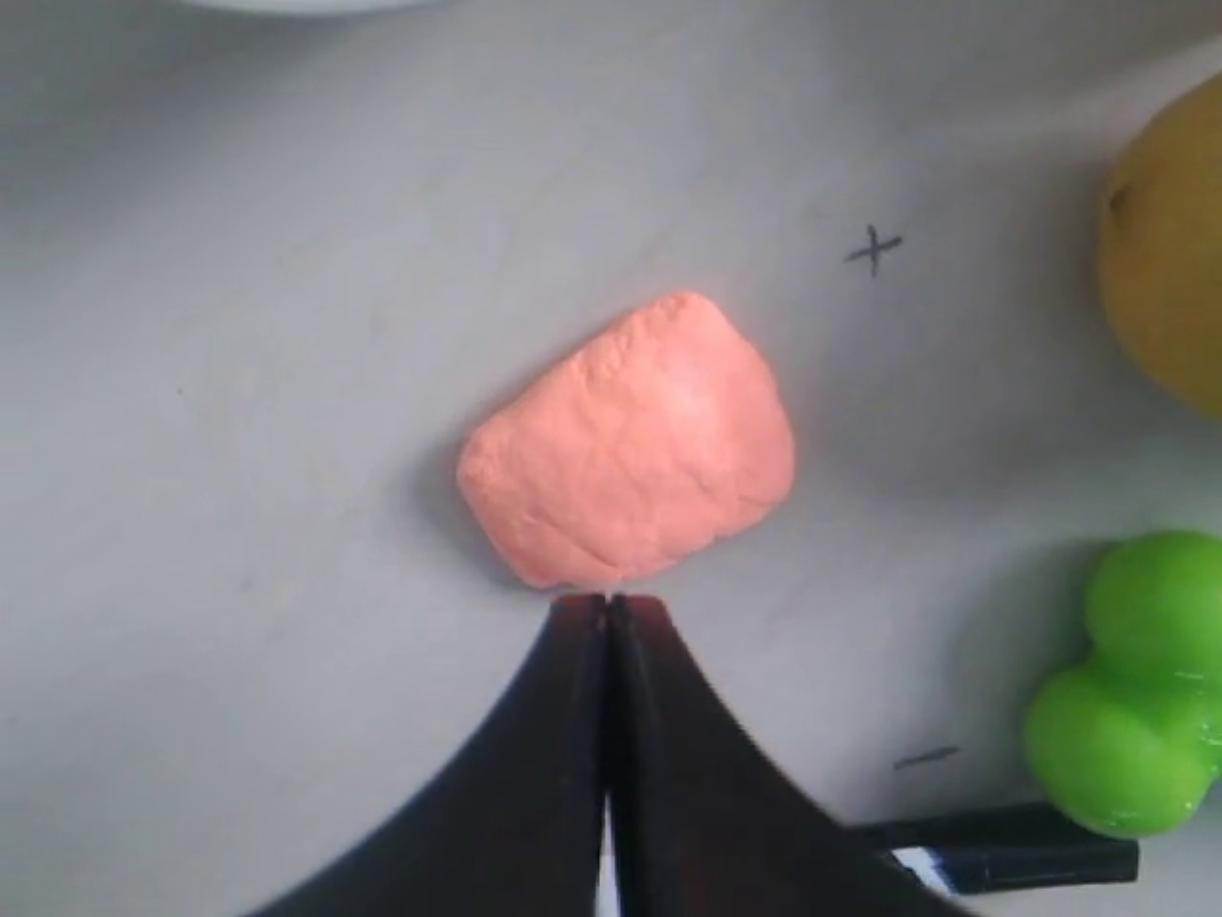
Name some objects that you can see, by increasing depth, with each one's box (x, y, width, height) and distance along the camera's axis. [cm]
yellow ball: [1098, 75, 124, 341]; 14.1 cm
pink clay lump: [456, 292, 338, 296]; 16.8 cm
white plate: [0, 0, 1222, 917]; 16.9 cm
green plastic toy: [1025, 531, 197, 308]; 17.0 cm
black marker: [853, 804, 287, 92]; 19.0 cm

